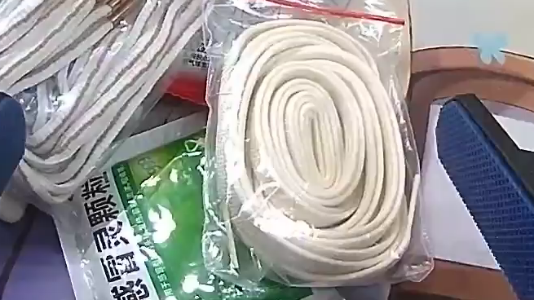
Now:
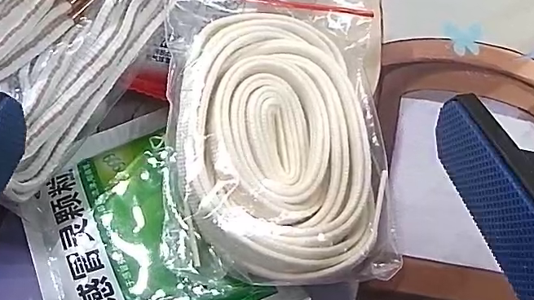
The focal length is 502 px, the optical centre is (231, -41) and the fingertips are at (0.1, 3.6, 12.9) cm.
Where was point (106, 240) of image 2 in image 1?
[141, 242]
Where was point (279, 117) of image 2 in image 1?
[316, 122]
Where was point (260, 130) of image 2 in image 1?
[298, 135]
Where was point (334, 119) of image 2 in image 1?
[369, 124]
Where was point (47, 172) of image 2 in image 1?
[83, 174]
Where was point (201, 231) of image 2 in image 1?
[241, 234]
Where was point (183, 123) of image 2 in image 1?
[223, 127]
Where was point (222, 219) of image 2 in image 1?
[262, 222]
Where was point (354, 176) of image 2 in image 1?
[388, 180]
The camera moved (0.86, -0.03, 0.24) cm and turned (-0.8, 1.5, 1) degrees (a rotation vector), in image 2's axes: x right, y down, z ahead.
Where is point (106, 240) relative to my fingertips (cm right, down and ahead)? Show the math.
Match in image 1: (141, 242)
Lens distortion: too large to triangulate
Depth ≈ 13.0 cm
Right of the camera ≈ -3.8 cm
Down from the camera ≈ 8.4 cm
From the fingertips = (right, down, depth) - fingertips = (-3.8, 8.4, 13.0) - (0.1, 3.6, 12.9) = (-3.9, 4.8, 0.1) cm
Between the fingers? no
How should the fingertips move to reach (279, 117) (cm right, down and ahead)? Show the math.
Match in image 1: (316, 122)
Lens distortion: too large to triangulate
Depth ≈ 14.5 cm
Right of the camera ≈ 1.4 cm
Down from the camera ≈ 4.8 cm
From the fingertips = (right, down, depth) - fingertips = (1.4, 4.8, 14.5) - (0.1, 3.6, 12.9) = (1.3, 1.2, 1.6) cm
Between the fingers? maybe
